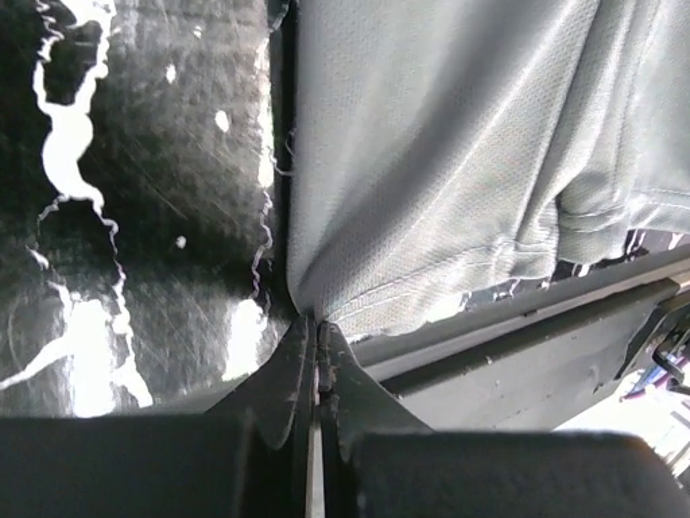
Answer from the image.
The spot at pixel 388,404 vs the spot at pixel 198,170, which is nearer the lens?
the spot at pixel 388,404

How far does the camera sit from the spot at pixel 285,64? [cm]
11.2 cm

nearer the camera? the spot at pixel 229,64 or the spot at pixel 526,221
the spot at pixel 229,64

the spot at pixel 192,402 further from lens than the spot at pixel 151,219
yep

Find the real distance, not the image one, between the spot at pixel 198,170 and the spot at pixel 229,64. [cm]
2.4 cm

